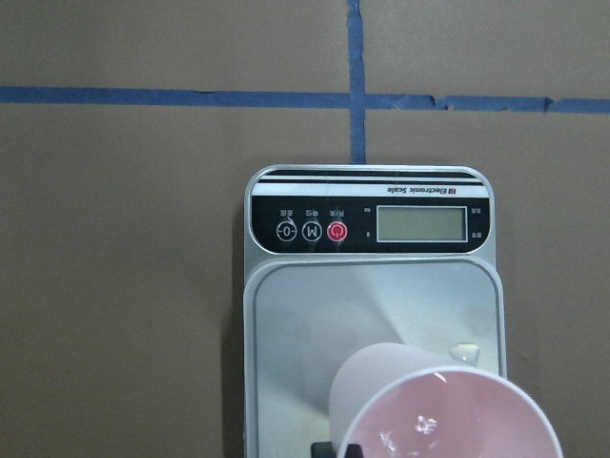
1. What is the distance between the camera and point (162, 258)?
Close to 10.4 inches.
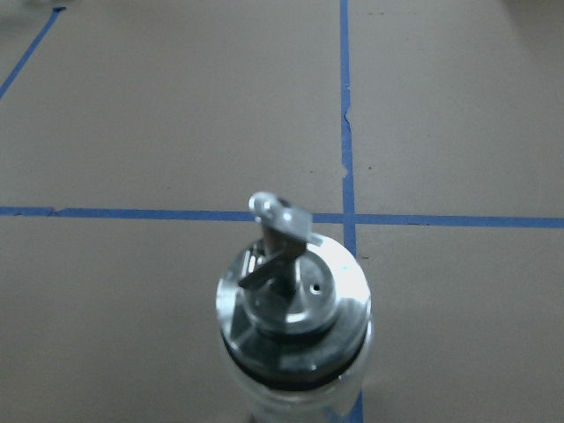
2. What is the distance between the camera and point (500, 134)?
Close to 15.7 inches.
